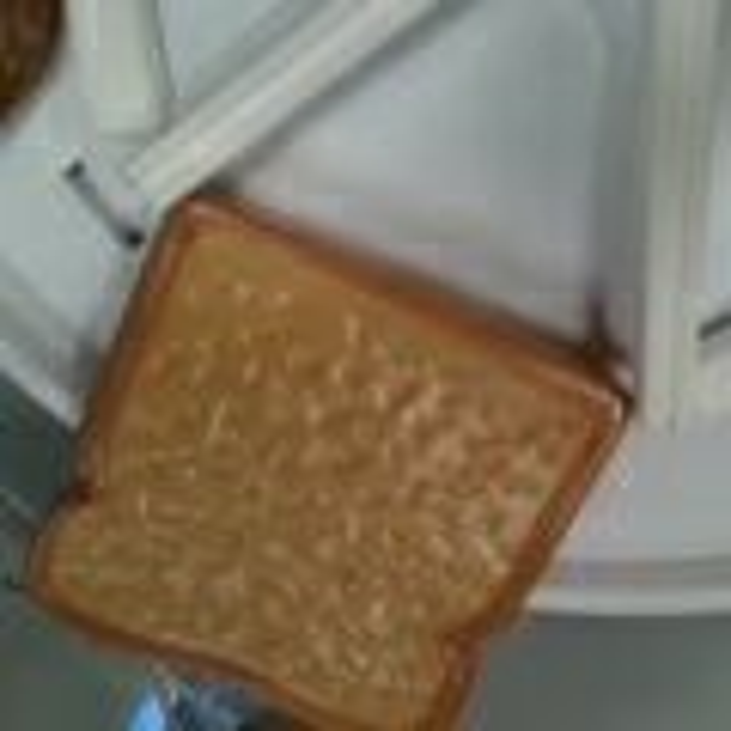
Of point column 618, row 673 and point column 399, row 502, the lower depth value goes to point column 399, row 502.
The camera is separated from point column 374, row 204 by 15.1 centimeters.
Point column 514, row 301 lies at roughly 15.7 centimeters from the camera.
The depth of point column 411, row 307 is 14.7 centimeters.
